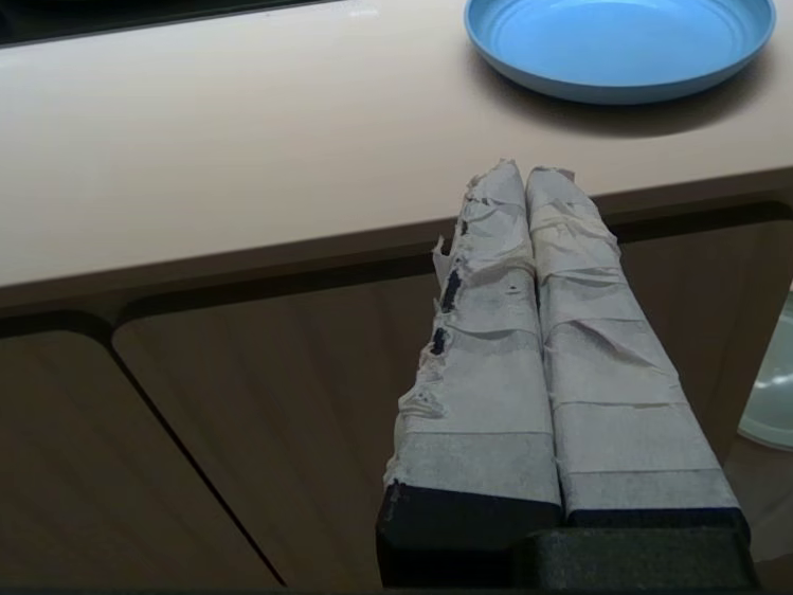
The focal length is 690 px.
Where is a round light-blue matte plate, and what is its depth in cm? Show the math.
Pixel: (605, 23)
Edges: (466, 24), (774, 24)
Span in the image = 774 - 466 = 308 px
Real span ≈ 19.2 cm
Depth = focal length · real span / span in the image = 690 · 19.2 / 308 = 43.0 cm
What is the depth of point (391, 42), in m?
0.492
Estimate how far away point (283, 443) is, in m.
0.464
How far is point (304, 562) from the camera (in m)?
0.599
